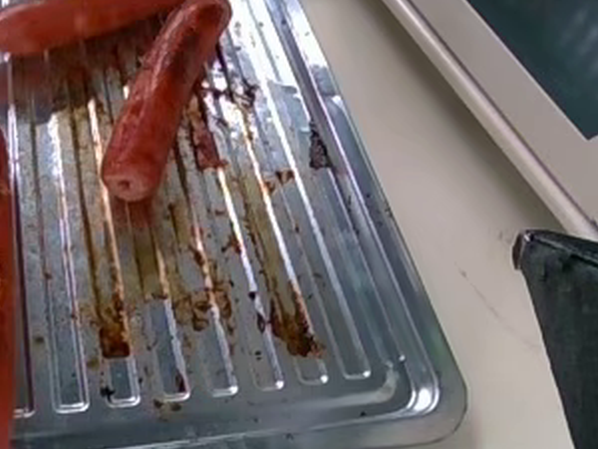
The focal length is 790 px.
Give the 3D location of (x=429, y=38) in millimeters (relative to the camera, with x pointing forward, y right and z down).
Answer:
(300, 49, -70)

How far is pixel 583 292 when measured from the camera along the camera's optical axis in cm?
9.1

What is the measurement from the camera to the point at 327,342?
0.744 ft

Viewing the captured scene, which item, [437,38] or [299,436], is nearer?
[299,436]

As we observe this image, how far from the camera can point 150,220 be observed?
236 millimetres

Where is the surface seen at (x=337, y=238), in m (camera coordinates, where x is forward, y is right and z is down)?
(0.255, 0.012, 0.004)

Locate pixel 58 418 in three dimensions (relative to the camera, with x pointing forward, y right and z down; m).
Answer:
(0.185, -0.057, 0.046)

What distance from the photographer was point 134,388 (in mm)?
198

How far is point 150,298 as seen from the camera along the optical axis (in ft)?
0.72

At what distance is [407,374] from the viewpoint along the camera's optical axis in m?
0.23

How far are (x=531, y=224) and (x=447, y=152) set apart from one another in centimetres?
4.3

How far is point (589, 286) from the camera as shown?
0.09m

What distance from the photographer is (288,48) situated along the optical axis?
31.1cm

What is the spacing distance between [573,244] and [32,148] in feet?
0.61

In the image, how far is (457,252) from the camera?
0.28m

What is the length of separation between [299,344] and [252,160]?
0.233 feet

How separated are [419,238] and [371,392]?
0.07 m

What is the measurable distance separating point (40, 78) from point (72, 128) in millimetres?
25

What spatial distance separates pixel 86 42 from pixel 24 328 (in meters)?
0.12

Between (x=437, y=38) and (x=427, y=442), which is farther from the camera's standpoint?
(x=437, y=38)
